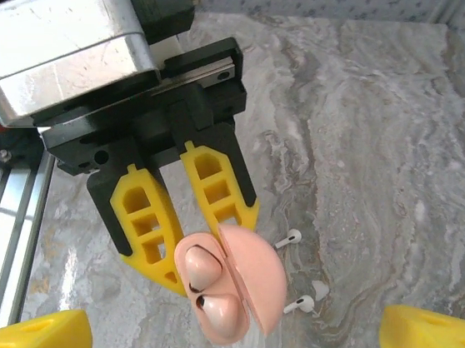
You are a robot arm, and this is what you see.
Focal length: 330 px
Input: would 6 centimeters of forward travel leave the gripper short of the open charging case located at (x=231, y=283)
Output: nope
